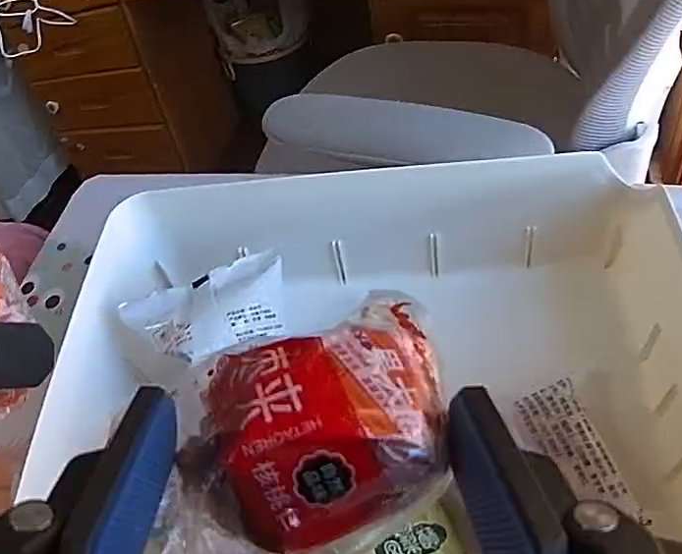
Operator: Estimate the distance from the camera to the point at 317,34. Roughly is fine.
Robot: 1.42 m
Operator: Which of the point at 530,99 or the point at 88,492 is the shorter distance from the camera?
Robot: the point at 88,492
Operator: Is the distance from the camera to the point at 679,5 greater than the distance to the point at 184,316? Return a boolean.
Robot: true
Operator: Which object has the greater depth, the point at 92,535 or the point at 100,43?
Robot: the point at 100,43
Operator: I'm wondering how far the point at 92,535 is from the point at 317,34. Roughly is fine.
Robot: 1.49 m
